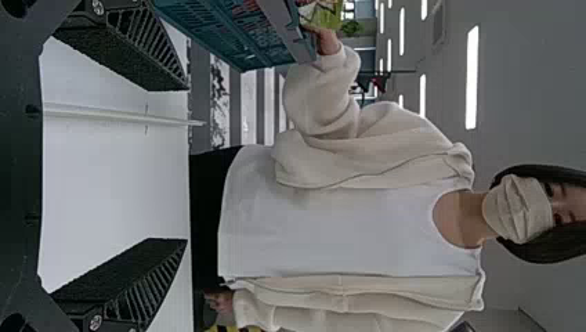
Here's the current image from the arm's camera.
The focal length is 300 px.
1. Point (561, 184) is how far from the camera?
60.0 cm.
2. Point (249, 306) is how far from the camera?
73.5 cm.
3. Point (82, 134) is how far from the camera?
38.8 cm.
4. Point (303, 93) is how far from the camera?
66.8 cm.
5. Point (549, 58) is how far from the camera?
239.5 cm.
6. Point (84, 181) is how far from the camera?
39.3 cm.
